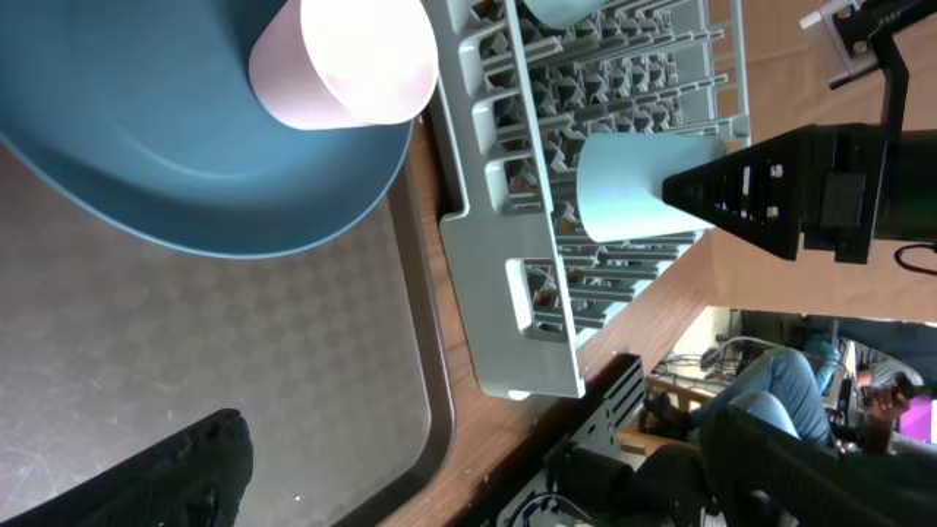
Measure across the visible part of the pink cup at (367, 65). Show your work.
Actual size ≈ 9.8 cm
Edges: (249, 65), (437, 65)
Apparent size = 437 − 249 = 188 px
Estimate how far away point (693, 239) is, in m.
0.580
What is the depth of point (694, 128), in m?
0.655
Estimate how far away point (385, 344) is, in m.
0.338
